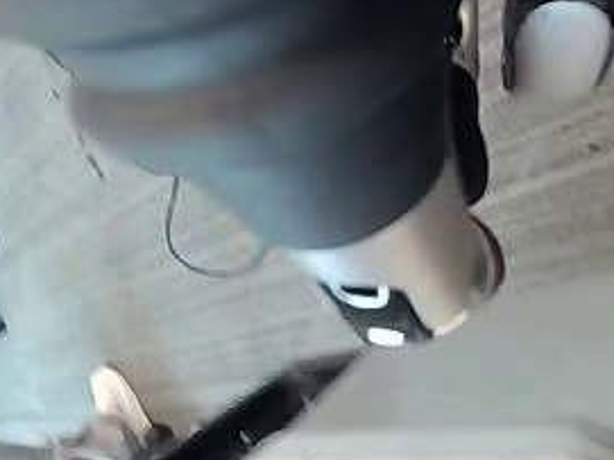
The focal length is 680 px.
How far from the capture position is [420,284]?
3.53 inches

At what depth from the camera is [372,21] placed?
6.2 centimetres

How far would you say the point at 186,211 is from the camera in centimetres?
145.1

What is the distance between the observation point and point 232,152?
6.8 centimetres

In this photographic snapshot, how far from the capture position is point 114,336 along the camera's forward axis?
6.275ft

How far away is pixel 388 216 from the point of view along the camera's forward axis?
0.080 metres

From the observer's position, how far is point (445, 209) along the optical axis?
0.086m

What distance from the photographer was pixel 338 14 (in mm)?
59

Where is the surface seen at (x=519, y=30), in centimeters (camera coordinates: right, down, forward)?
(3.6, -3.3, 10.8)

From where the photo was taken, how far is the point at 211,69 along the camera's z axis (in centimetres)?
6.1

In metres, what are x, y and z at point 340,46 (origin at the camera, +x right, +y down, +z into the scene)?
(0.003, -0.017, 0.062)

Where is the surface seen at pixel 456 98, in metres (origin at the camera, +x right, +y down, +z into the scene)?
(0.020, -0.018, 0.089)
